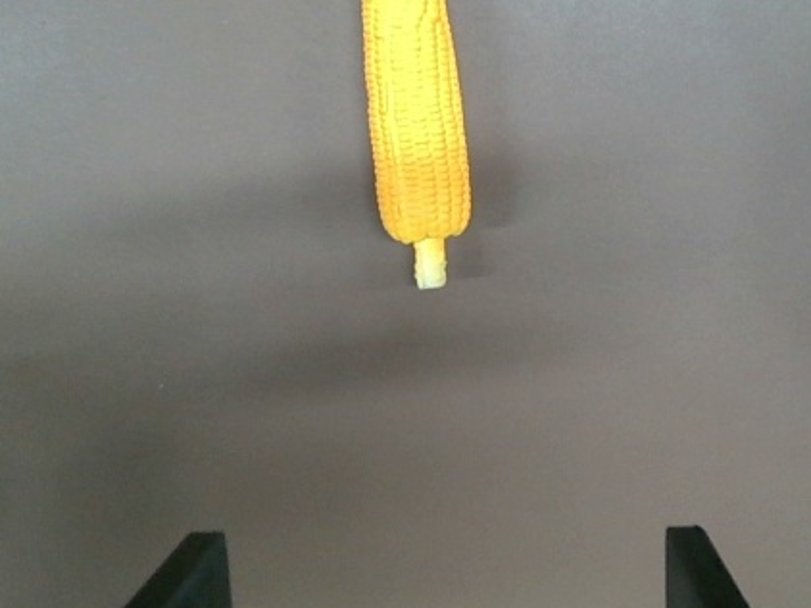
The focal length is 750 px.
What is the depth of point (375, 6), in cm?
37.0
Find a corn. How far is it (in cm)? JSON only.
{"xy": [419, 143], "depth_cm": 38.1}
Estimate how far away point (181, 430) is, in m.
0.473
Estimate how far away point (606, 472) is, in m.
0.474
